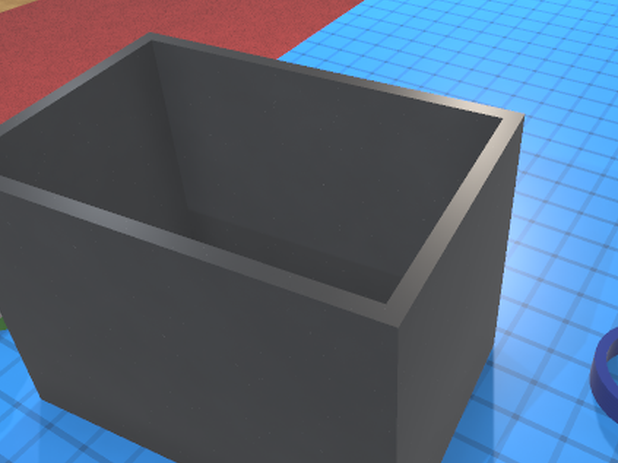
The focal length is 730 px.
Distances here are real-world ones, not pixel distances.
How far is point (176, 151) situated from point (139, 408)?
0.732ft

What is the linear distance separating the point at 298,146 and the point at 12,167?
0.197 metres

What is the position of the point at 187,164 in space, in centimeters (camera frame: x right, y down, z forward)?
(-10.3, -5.8, 63.6)

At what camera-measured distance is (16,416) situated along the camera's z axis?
580mm

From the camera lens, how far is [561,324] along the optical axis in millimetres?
607

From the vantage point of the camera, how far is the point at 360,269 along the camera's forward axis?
0.607 metres

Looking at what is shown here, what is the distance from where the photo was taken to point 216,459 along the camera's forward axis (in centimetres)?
50.2

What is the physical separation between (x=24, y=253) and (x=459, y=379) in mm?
290

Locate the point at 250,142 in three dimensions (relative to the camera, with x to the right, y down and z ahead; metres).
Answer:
(-0.045, -0.070, 0.581)

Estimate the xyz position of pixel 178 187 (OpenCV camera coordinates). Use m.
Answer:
(-0.113, -0.039, 0.652)

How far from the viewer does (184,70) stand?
0.569 m

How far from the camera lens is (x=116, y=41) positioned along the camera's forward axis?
2595mm

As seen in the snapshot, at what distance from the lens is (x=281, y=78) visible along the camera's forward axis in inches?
20.67

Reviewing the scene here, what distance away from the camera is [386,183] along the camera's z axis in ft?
1.756

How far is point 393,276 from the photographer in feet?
1.942
